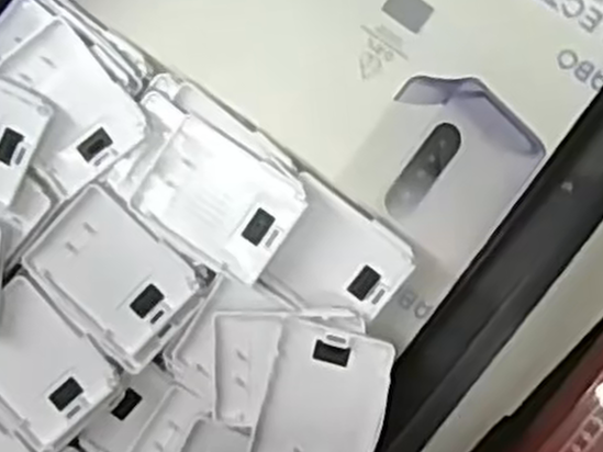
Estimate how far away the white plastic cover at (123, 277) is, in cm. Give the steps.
Edges: (50, 222), (172, 330)
Real size: about 9.6 cm
Size in pixels = sqrt((172 - 50)^2 + (330 - 222)^2) = 163 px
Focal length: about 860 px
Depth = focal length * real size / size in pixels = 860 * 9.6 / 163 = 50.7 cm
